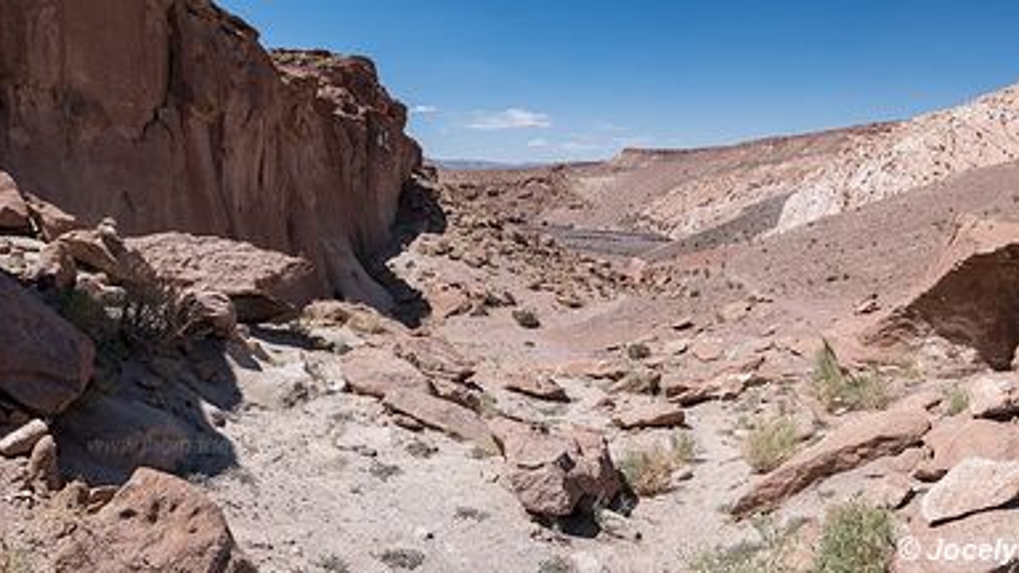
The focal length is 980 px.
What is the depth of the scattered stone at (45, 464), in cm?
512.9
